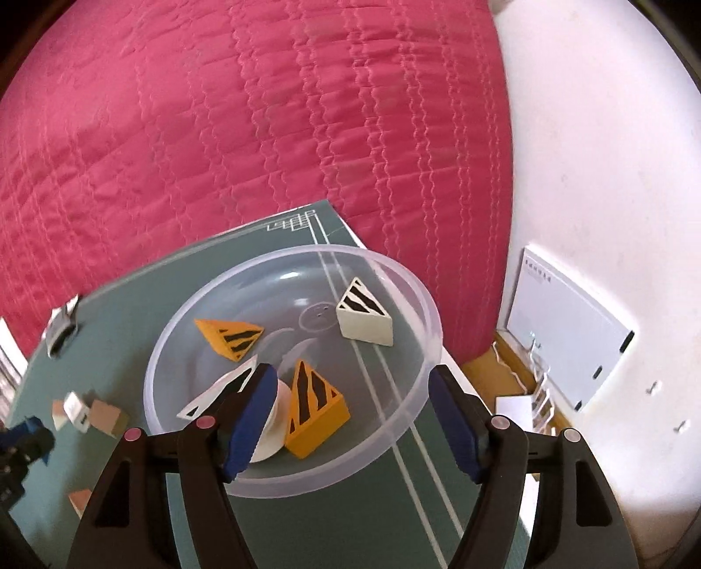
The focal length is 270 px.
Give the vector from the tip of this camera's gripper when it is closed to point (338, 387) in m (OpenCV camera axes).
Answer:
(-0.010, 0.025, 0.046)

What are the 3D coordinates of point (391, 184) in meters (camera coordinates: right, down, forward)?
(0.081, -0.224, 0.506)

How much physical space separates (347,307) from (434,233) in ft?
1.541

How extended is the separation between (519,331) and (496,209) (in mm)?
420

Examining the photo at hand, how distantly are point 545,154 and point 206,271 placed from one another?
2.441 ft

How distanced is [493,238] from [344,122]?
49.4 centimetres

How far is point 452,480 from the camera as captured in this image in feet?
0.370

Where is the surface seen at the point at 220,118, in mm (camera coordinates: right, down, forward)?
(-228, -310, 354)

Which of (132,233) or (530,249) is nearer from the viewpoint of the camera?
(132,233)

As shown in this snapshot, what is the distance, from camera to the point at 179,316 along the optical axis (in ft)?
0.702

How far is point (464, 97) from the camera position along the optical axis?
428 mm

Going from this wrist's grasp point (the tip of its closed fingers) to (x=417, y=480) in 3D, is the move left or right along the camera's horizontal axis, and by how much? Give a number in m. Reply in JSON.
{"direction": "right", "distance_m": 0.035}

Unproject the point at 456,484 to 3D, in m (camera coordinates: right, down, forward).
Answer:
(0.056, 0.100, 0.110)

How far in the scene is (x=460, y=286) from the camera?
70.8 cm

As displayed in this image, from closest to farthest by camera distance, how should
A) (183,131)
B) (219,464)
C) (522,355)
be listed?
(219,464)
(183,131)
(522,355)

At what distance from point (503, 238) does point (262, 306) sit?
684 mm

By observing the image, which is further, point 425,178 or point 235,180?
point 425,178

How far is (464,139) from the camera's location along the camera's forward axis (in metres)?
0.484

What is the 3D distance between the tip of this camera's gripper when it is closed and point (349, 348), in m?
0.071

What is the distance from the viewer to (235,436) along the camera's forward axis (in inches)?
2.68

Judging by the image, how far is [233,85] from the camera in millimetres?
325

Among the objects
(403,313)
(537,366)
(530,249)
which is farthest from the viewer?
(537,366)

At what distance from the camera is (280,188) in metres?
0.461

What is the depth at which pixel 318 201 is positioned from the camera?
49.0cm

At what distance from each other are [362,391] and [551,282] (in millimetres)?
670

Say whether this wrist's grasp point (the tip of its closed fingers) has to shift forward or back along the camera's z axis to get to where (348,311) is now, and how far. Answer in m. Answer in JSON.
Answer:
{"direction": "forward", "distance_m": 0.059}

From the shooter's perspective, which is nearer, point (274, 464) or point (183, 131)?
point (274, 464)
